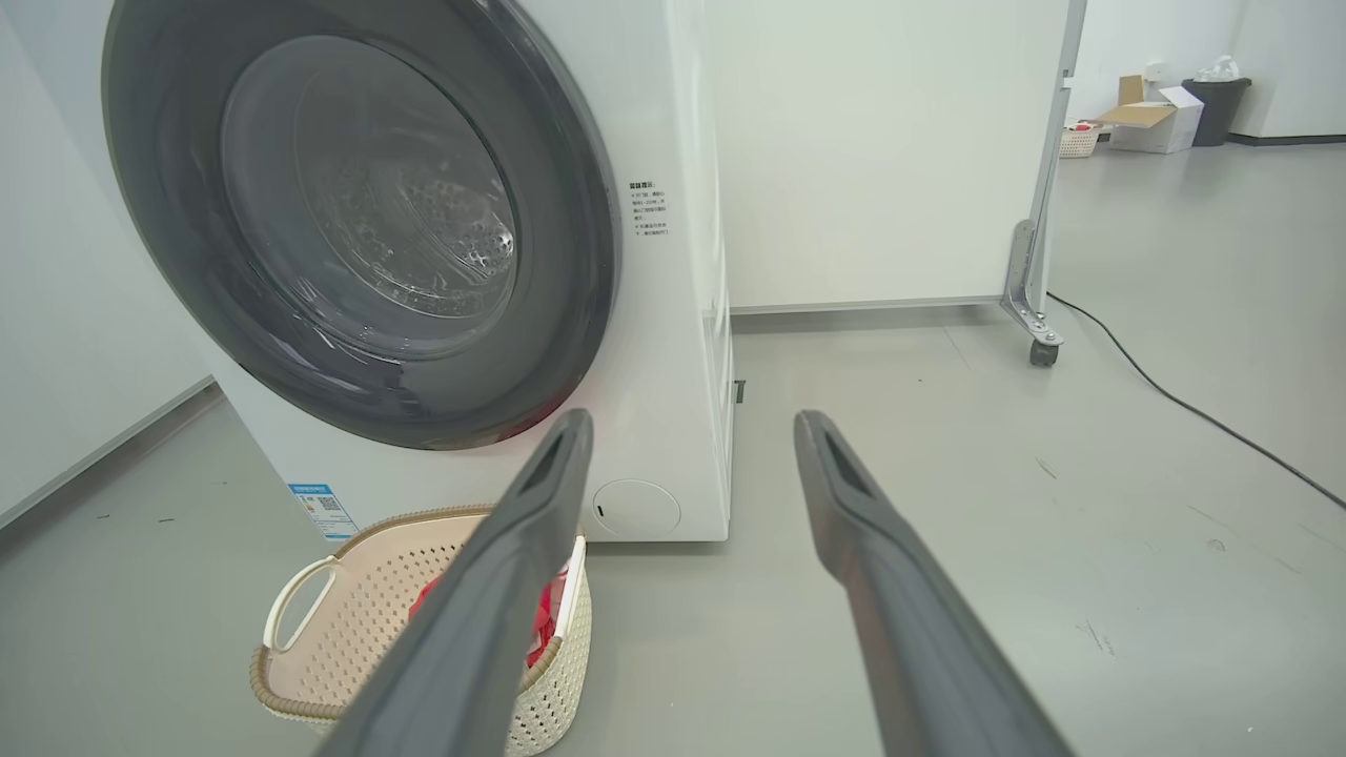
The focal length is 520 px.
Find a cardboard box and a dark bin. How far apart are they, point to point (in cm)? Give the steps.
Cardboard box: pixel (1157, 124), depth: about 223.9 cm
Dark bin: pixel (1217, 93), depth: about 212.3 cm
Difference in the image plane: about 23.1 cm
Depth difference = 223.9 - 212.3 = 11.6 cm
Distance = sqrt(difference in the image plane^2 + depth difference^2) = sqrt(23.1^2 + 11.6^2) = 25.8 cm
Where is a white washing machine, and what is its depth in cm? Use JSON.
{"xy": [417, 166], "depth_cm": 47.3}
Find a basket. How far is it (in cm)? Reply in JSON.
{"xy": [310, 671], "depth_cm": 48.8}
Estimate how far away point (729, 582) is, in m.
0.644
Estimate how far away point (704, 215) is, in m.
0.539
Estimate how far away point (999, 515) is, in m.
0.668
